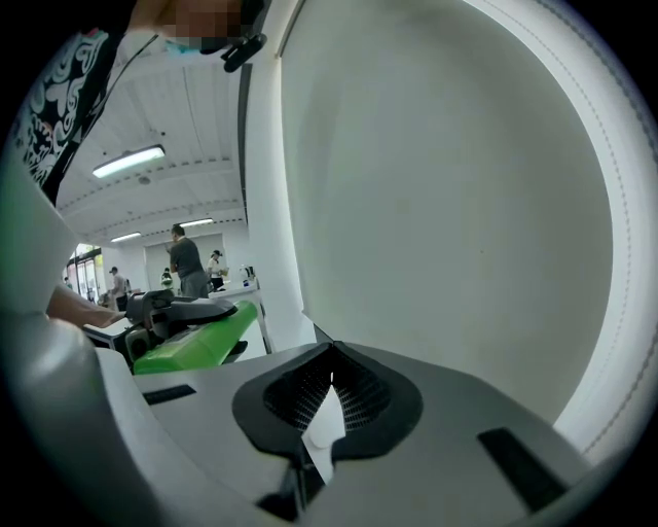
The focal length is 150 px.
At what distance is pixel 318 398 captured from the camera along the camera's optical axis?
0.273ft

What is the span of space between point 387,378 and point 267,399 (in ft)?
0.173

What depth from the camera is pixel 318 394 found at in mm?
84

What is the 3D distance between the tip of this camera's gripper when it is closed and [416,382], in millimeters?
70

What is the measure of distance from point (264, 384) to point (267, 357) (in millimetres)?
26

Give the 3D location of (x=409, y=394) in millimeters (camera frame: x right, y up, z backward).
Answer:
(32, -53, -47)

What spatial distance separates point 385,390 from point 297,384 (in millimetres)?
44

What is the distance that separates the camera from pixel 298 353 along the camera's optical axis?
0.280 ft

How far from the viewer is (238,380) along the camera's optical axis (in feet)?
0.184

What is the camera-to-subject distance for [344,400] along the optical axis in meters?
0.084

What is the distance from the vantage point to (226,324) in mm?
137

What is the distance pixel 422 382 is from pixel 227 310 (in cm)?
17.1

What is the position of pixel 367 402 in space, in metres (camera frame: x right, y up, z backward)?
(0.020, -0.074, -0.064)

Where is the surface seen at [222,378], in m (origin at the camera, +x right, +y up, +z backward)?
(-0.051, -0.055, -0.055)

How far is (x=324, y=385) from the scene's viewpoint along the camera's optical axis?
9.2 centimetres

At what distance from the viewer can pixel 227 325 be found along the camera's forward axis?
0.137 metres

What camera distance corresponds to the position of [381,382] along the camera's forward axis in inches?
2.29
